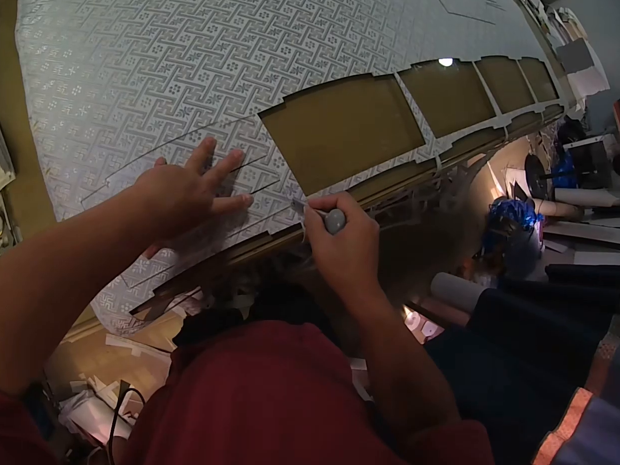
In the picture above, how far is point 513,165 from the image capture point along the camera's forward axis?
78.85 inches

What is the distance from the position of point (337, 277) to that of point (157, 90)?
0.36 meters

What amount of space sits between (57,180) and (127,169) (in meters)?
0.11

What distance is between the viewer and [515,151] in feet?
6.66

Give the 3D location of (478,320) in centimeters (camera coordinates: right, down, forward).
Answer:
(80.7, 39.3, 125.1)

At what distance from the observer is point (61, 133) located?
32.5 centimetres

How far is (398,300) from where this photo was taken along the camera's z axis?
5.038ft

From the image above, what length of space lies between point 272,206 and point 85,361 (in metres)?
1.30

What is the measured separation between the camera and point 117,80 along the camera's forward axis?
35.4 cm

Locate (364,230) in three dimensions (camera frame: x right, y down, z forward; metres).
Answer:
(0.058, -0.002, 0.328)

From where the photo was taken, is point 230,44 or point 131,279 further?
point 230,44

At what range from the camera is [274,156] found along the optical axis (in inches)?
16.69

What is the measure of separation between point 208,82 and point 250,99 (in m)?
0.07

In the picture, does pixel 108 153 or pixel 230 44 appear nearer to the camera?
pixel 108 153

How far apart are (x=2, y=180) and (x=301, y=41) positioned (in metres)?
0.52

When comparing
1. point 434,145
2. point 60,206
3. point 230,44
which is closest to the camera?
point 60,206

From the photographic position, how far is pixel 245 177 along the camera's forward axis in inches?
16.13

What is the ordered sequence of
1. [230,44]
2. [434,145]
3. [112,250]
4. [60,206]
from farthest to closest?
[434,145] > [230,44] > [60,206] > [112,250]

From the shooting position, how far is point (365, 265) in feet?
1.08

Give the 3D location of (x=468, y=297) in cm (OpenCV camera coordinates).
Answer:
(88.4, 34.0, 150.1)

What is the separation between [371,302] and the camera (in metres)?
0.33

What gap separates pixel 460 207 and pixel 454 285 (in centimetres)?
43.9

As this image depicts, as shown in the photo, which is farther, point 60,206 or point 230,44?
point 230,44
